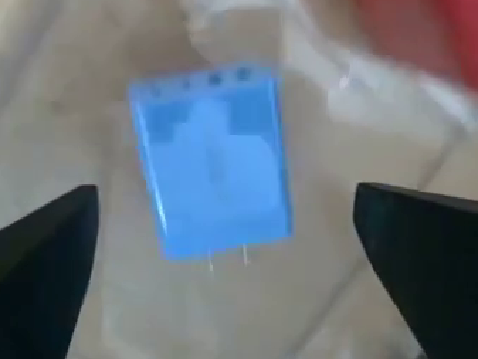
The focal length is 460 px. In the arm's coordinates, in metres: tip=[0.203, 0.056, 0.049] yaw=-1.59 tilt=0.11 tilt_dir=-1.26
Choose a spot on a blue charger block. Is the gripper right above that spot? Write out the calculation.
Blue charger block: pixel (206, 114)
Going straight down, the gripper lands at: (214, 156)
Offset right in the image ≈ -0.002 m
Offset up in the image ≈ 0.013 m
Image right, in the arm's axes = (cos(yaw), sin(yaw)) = (cos(-1.59), sin(-1.59)) = (-0.019, -1.000)
Image up, in the arm's axes = (-sin(yaw), cos(yaw)) = (1.000, -0.019)
Move = offset right × image right + offset up × image up = -0.002 × (-0.019, -1.000) + 0.013 × (1.000, -0.019) = (0.013, 0.002) m
New position = tip + move = (0.203, 0.056) + (0.013, 0.002) = (0.216, 0.058) m
Distance to move = √(0.013² + 0.002²) = 0.013 m
Lined up (within 0.02 m)? 0.013 < 0.02, so yes
